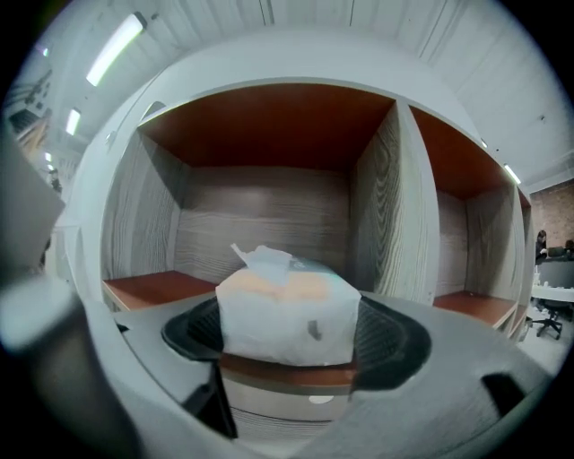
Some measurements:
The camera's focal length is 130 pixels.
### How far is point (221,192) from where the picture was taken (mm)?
209 millimeters

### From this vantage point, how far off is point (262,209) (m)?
0.201 meters

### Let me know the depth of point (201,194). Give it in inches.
8.4 inches

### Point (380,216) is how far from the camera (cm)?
11.0 centimeters

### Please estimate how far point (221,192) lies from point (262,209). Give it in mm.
80 millimeters

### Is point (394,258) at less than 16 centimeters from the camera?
yes

